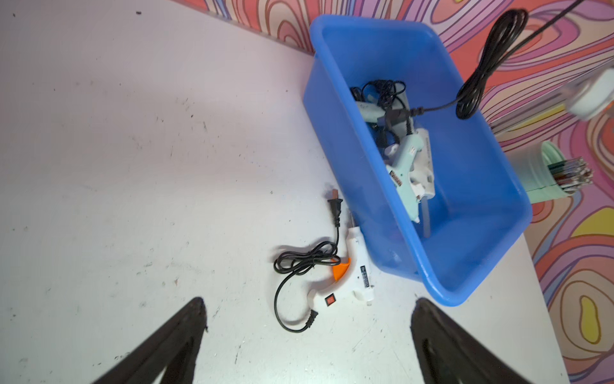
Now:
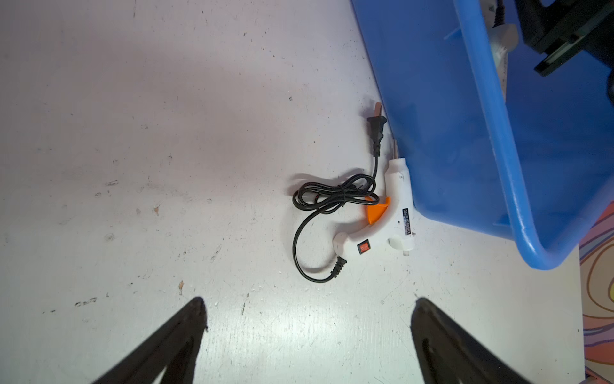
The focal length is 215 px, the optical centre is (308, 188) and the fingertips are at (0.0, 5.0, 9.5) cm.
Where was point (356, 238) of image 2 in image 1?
[323, 293]
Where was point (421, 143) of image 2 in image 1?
[371, 214]
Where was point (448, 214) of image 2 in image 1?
[401, 269]
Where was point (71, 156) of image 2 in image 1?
[125, 248]
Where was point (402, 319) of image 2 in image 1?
[373, 365]
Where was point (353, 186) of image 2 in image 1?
[320, 251]
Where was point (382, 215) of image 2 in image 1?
[345, 273]
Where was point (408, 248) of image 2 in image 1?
[369, 299]
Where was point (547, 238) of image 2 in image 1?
[456, 282]
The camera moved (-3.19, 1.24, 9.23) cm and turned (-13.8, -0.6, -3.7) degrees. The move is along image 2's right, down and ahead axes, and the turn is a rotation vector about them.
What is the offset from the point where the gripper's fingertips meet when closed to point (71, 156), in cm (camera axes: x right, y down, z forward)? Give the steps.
In image 1: (125, 248)
Lens distortion: small
With the camera's turn undone = (125, 248) rotated by (13.8, 0.6, 3.7) degrees = (133, 183)
Parallax in x = 133 - 71 = 62 px
Pixels from centre = 133 - 308 = -175 px
Depth = (focal length × move right - pixels from centre × move ahead) / parallax = (215 × (-3.19) - (-175) × 9.23) / 62 = (-685.85 - (-1615.25)) / 62 = 929.4 / 62 = 15.0 cm
Right of the camera ≈ -16.6 cm
Down from the camera ≈ -2.1 cm
From the fingertips = (right, down, depth) - fingertips = (-16.6, -2.1, 15.0) - (0.0, 5.0, 9.5) = (-16.6, -7.1, 5.5) cm
If I closed now, would that point be between the fingertips? no
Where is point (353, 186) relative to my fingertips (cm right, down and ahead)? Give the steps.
In image 1: (320, 251)
Lens distortion: small
With the camera's turn undone = (320, 251) rotated by (13.8, 0.6, 3.7) degrees = (319, 198)
Parallax in x = 319 - 353 = -34 px
Pixels from centre = 319 - 308 = 11 px
Depth = (focal length × move right - pixels from centre × move ahead) / parallax = (215 × (-3.19) - 11 × 9.23) / (-34) = (-685.85 - 101.53) / (-34) = -787.38 / (-34) = 23.2 cm
Right of the camera = (x - centre x) × depth / focal length = (353 - 308) × 23.2 / 215 = 4.9 cm
Down from the camera = (y - centre y) × depth / focal length = (186 - 188) × 23.2 / 215 = -0.2 cm
From the fingertips = (right, down, depth) - fingertips = (4.9, -0.2, 23.2) - (0.0, 5.0, 9.5) = (4.9, -5.2, 13.7) cm
If I closed now, would that point be between the fingertips? no
